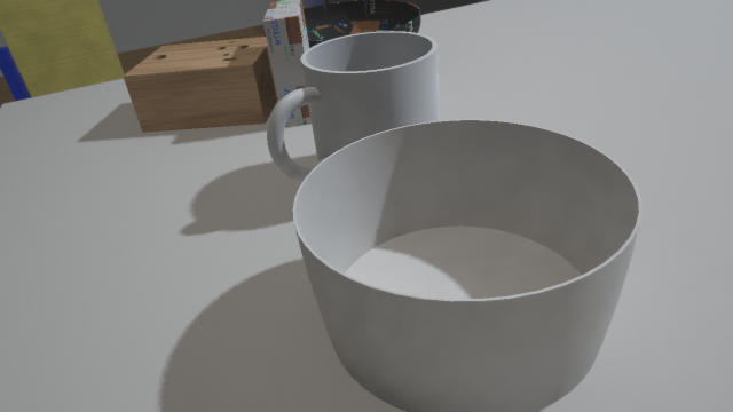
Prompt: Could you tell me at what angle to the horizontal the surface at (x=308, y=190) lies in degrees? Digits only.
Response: 88

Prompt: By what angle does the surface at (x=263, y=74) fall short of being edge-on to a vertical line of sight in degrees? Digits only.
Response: 0

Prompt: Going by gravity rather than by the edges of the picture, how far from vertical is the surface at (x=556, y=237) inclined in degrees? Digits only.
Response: 7

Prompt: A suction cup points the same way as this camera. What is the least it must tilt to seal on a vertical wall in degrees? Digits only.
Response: 32

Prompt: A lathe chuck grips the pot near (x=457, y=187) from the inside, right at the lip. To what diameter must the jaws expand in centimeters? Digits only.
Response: 13

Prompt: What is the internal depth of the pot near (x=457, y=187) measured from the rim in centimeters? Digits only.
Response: 6

